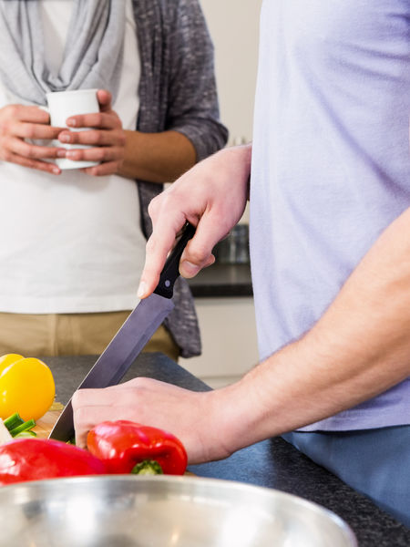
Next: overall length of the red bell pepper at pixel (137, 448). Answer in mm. 88 mm
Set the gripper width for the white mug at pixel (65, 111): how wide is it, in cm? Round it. 7 cm
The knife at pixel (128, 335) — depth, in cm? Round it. 121 cm
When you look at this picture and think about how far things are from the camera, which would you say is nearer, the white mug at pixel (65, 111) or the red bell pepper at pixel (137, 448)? The red bell pepper
